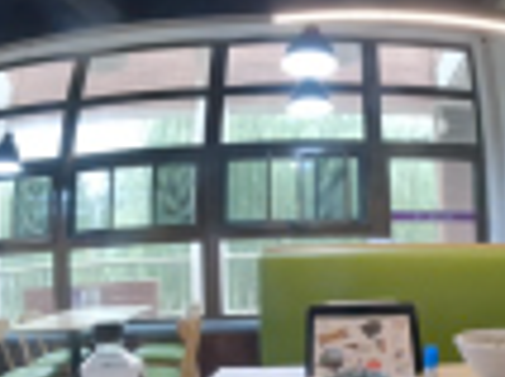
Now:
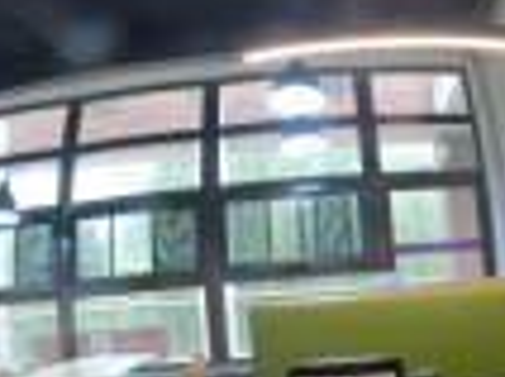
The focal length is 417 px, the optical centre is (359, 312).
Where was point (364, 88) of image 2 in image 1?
[371, 58]
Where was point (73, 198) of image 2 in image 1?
[75, 150]
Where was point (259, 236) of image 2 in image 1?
[259, 194]
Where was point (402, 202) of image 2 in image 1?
[398, 172]
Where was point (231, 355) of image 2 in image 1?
[223, 311]
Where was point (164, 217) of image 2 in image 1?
[164, 172]
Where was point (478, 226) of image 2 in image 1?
[474, 198]
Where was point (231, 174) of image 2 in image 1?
[232, 133]
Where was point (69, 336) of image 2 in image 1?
[63, 288]
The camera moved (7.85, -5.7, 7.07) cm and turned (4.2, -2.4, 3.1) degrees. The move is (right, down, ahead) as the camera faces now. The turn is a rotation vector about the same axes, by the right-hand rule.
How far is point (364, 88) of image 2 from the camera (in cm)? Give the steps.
Match in image 1: (371, 58)
Lens distortion: too large to triangulate
Estimated depth ≈ 323.1 cm
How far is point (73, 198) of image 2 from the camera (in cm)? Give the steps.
Match in image 1: (75, 150)
Lens distortion: too large to triangulate
Estimated depth ≈ 283.1 cm
